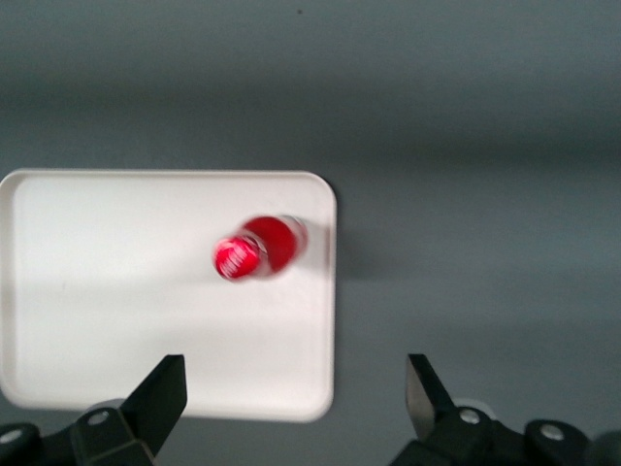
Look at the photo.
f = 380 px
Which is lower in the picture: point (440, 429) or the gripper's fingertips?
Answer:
point (440, 429)
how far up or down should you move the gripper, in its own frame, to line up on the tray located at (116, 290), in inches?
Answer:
down: 1.7 in
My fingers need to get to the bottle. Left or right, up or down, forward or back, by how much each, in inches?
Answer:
left: 1.1 in; up: 1.2 in; forward: 3.9 in
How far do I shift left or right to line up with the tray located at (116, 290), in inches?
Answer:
left: 8.3 in
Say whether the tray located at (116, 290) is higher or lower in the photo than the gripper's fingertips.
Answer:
higher
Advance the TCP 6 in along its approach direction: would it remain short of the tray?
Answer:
yes
